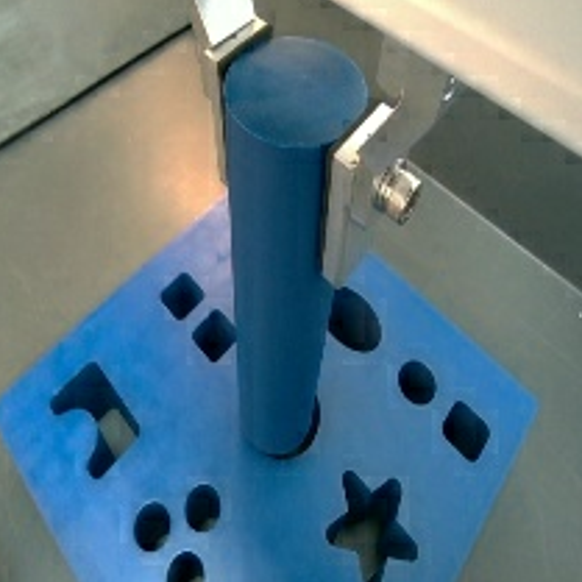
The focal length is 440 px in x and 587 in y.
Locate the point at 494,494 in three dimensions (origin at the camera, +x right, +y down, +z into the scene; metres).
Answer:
(0.106, 0.080, 0.231)

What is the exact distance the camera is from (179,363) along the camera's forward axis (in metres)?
0.254

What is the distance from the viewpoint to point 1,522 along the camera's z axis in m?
0.249

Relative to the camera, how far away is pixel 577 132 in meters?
0.070

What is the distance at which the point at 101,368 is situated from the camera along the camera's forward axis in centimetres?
24.9

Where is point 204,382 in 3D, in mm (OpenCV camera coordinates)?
(-50, 40, 249)

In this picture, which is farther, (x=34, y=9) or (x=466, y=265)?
(x=34, y=9)

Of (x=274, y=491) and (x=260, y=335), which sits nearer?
(x=260, y=335)

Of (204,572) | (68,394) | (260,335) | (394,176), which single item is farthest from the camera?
(68,394)

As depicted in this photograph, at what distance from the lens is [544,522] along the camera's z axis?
0.275 metres

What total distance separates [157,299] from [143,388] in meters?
0.048

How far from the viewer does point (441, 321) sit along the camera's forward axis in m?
0.279

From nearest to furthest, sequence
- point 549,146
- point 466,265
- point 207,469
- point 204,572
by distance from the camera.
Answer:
point 204,572 < point 207,469 < point 549,146 < point 466,265

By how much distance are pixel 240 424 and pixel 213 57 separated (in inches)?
5.89

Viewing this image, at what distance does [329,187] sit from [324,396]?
0.151 meters

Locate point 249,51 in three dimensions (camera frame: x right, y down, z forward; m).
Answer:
(-0.012, -0.051, 0.123)

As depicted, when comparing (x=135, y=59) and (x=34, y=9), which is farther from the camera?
(x=135, y=59)

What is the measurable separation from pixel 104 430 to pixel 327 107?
236 millimetres

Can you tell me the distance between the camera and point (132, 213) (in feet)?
1.205

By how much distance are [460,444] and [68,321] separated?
279 millimetres

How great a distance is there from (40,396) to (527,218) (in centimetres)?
37.0

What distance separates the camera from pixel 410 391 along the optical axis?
27.9cm

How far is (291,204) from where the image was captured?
0.117 meters
